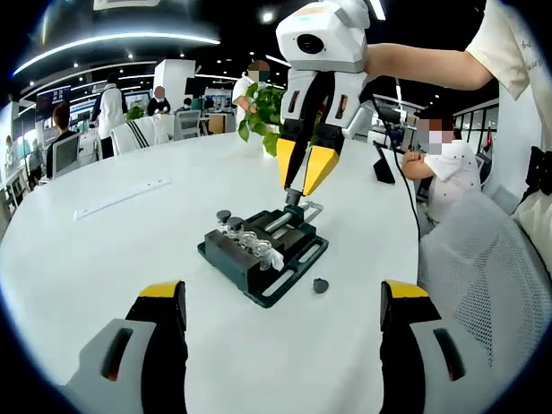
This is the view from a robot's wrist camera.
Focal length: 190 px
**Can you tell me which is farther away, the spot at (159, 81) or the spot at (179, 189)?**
Comparing how far the spot at (159, 81) and the spot at (179, 189) are from the camera, the farther is the spot at (159, 81).

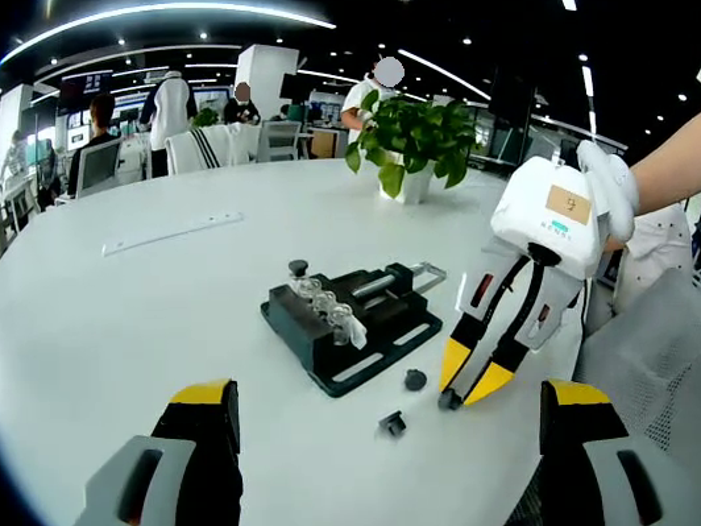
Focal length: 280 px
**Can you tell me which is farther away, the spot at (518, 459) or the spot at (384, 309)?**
Comparing how far the spot at (518, 459) and the spot at (384, 309) are from the camera, the farther is the spot at (384, 309).

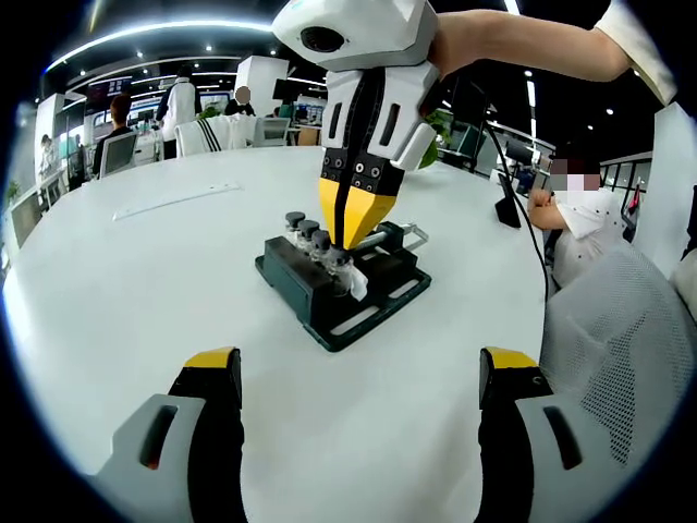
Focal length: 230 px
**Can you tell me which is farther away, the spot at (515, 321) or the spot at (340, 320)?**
Comparing how far the spot at (515, 321) and the spot at (340, 320) are from the camera, the farther is the spot at (515, 321).

